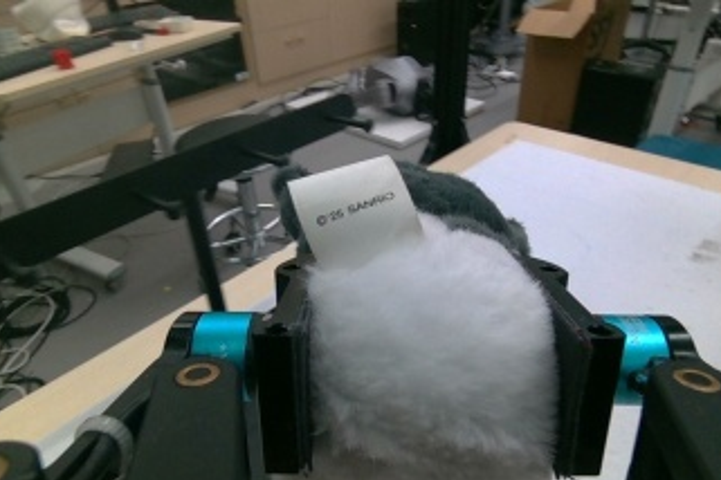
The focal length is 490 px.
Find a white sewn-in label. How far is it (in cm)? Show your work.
Location: (356, 211)
Endpoints: (305, 229), (409, 195)
Apparent span = sqrt((409 - 305)^2 + (229 - 195)^2) = 109 px
Real span: about 2.1 cm
Depth = focal length * real span / apparent span = 490 * 2.1 / 109 = 9.4 cm
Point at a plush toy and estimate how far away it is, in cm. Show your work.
Location: (436, 364)
Endpoints: (312, 335), (555, 379)
Apparent span = sqrt((555 - 312)^2 + (379 - 335)^2) = 247 px
Real span: about 4.1 cm
Depth = focal length * real span / apparent span = 490 * 4.1 / 247 = 8.1 cm
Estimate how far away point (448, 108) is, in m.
1.516
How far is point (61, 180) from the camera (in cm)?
215.7
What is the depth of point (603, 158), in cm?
69.5
